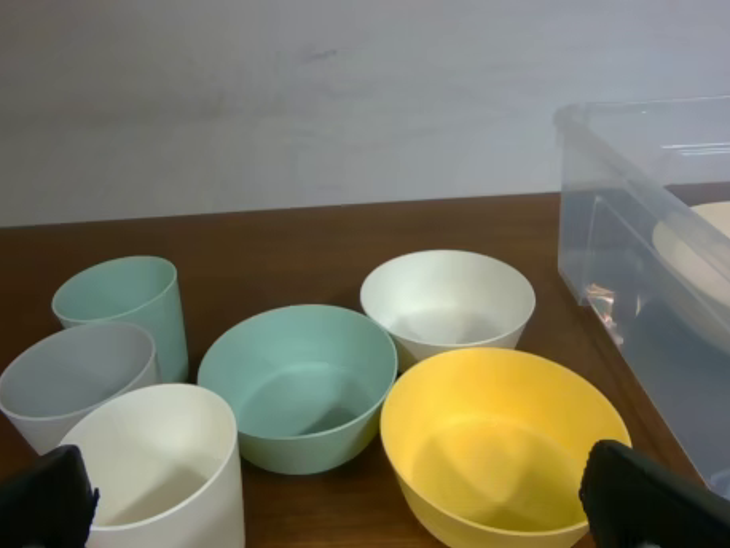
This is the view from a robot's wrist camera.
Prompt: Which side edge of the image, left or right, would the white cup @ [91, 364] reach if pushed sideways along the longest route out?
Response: Right

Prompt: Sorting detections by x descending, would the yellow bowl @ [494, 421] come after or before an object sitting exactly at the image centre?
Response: Before

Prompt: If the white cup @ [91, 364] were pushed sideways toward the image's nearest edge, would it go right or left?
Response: Left

